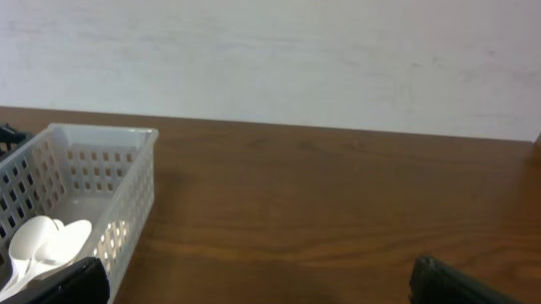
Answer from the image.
Operator: Give me the side offset to the white basket at pixel column 55, row 195, measured from the fingertips. Use m. Round it.
Robot: Roughly 0.23m to the left.
Operator: How much more forward travel do the fingers need to be level with the white basket at pixel column 55, row 195? Use m. Round it.
Robot: 0.25m from the fingertips.
